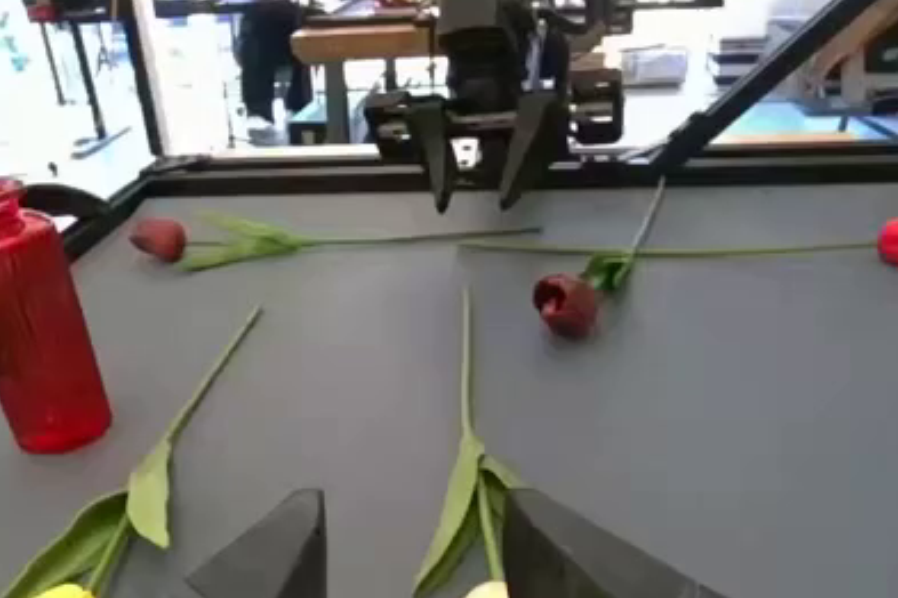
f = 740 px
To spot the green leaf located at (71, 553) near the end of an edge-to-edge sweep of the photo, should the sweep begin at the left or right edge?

Right.

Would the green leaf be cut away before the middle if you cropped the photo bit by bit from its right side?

No.

